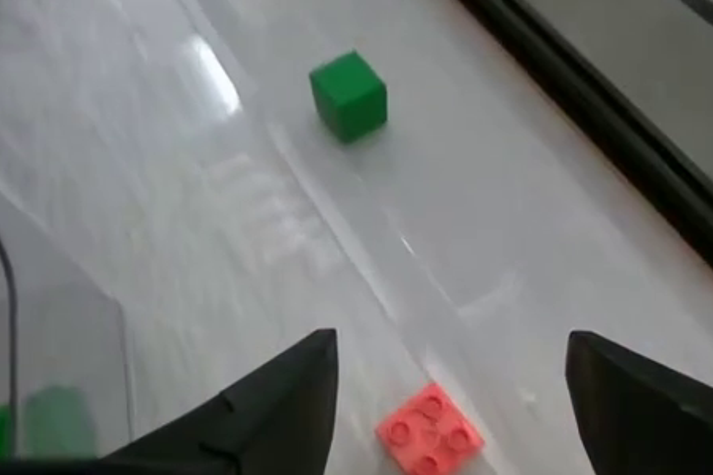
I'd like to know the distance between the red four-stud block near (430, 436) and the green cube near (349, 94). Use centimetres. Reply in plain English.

The actual distance between the red four-stud block near (430, 436) and the green cube near (349, 94) is close to 17.5 cm.

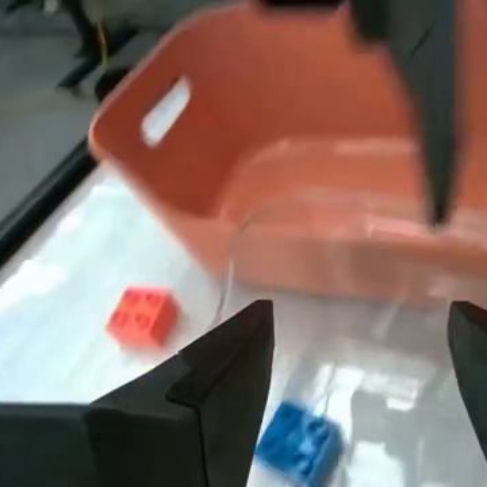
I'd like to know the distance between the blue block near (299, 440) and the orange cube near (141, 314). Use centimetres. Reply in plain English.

The actual distance between the blue block near (299, 440) and the orange cube near (141, 314) is close to 13.0 cm.

